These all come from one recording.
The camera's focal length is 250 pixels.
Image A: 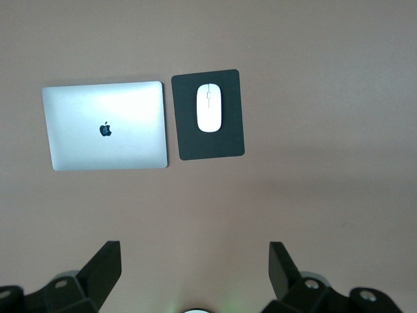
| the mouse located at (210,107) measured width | 2.3 inches. |
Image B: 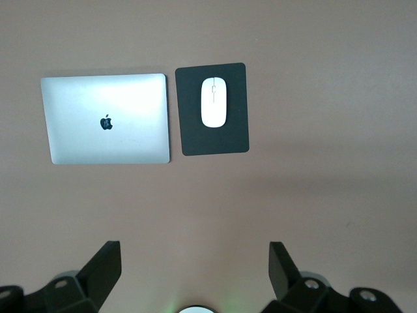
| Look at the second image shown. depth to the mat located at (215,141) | 24.2 inches. |
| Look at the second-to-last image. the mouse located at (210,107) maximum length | 4.5 inches. |
